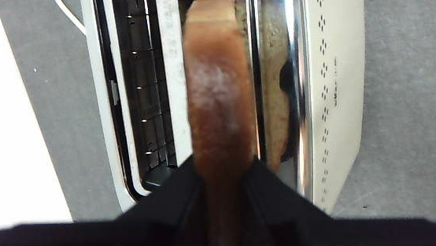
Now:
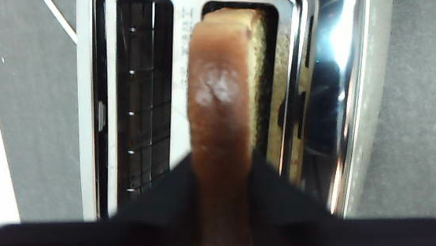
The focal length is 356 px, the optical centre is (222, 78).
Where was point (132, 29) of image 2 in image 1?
[129, 16]
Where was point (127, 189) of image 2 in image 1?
[146, 152]
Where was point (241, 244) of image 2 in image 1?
moved
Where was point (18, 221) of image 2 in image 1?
[68, 214]
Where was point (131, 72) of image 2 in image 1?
[134, 53]
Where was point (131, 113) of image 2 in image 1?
[139, 87]
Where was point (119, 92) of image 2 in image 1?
[125, 70]
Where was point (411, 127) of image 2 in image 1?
[399, 75]
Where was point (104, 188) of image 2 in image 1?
[125, 152]
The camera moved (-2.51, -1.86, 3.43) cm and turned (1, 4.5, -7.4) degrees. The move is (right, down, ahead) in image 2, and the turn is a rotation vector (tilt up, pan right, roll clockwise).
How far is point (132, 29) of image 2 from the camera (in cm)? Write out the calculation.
Same point in image 1: (129, 16)
Lens distortion: small
Corrected for the turn = (129, 16) rotated by (-1, -4.5, 7.4) degrees = (108, 8)
Disparity in x = 108 - 132 = -24 px
Pixels from centre = 108 - 222 = -114 px
Depth = (focal length * move right - pixels from centre * move ahead) / disparity = (356 * (-2.51) - (-114) * 3.43) / (-24) = (-893.56 - (-391.02)) / (-24) = -502.54 / (-24) = 20.9 cm
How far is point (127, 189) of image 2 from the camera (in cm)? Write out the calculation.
Same point in image 1: (146, 152)
Lens distortion: small
Corrected for the turn = (146, 152) rotated by (-1, -4.5, 7.4) degrees = (106, 148)
Disparity in y = 148 - 189 = -41 px
Pixels from centre = 148 - 78 = 70 px
Depth = (focal length * move down - pixels from centre * move ahead) / disparity = (356 * (-1.86) - 70 * 3.43) / (-41) = (-662.16 - 240.1) / (-41) = -902.26 / (-41) = 22.0 cm
